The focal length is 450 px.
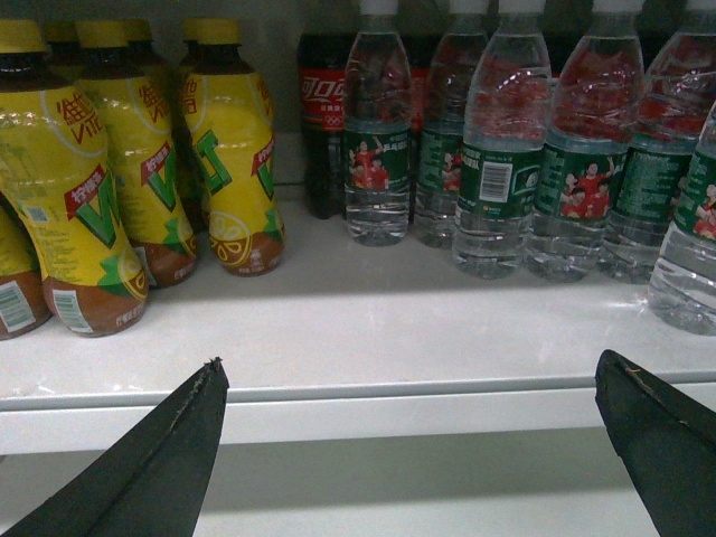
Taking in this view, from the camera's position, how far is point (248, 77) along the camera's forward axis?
0.33m

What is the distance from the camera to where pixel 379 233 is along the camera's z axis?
1.488 ft

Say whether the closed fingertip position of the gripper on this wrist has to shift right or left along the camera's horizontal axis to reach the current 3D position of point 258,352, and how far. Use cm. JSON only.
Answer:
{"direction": "left", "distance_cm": 8.7}

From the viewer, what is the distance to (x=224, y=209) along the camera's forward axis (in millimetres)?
370

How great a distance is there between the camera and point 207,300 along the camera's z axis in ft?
1.23

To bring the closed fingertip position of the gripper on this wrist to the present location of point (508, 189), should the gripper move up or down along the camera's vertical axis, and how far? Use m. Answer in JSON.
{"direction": "up", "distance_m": 0.096}

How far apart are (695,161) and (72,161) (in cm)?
40.7

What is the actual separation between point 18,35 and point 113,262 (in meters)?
0.14

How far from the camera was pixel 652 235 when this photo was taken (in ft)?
1.21

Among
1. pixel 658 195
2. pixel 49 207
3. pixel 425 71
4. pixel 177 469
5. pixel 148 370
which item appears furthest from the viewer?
pixel 425 71

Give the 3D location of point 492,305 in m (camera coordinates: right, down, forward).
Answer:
(0.101, 0.020, 0.370)

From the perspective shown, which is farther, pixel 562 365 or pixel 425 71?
pixel 425 71

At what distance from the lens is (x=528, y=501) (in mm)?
480

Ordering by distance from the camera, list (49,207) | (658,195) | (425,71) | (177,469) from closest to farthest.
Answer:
(177,469) → (49,207) → (658,195) → (425,71)

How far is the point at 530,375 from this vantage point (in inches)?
11.81

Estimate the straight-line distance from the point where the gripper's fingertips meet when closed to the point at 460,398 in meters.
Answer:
0.20

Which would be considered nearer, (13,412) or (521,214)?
(13,412)

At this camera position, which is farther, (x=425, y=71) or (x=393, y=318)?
(x=425, y=71)

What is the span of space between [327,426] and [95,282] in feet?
0.62

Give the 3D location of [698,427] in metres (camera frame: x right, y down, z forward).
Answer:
(0.055, 0.024, 0.075)

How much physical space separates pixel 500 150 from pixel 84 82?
0.30 m

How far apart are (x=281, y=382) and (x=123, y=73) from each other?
0.24 m

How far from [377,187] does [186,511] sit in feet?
1.22

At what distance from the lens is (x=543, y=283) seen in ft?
1.31

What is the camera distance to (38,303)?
0.33m

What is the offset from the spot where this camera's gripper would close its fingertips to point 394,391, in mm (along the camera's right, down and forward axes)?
(7, 49, 194)

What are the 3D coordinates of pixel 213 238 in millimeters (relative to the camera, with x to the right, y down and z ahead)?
(-137, -38, 391)
